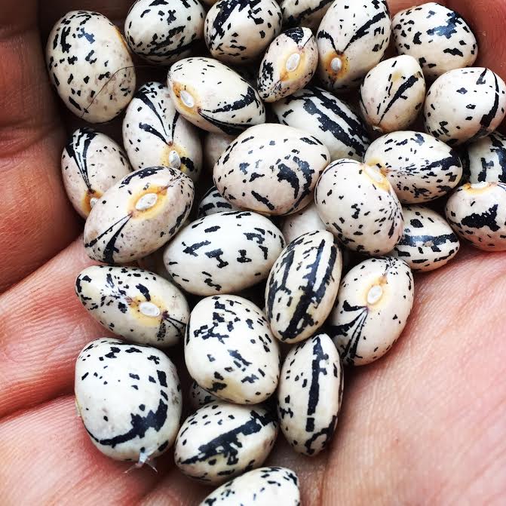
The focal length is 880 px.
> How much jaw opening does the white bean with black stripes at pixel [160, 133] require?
Around 0.9 centimeters.
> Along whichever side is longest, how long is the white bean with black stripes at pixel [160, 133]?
Around 1.4 centimeters.
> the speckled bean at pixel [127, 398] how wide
Around 1.2 centimeters.
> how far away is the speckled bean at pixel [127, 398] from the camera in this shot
Around 10.0 centimeters.
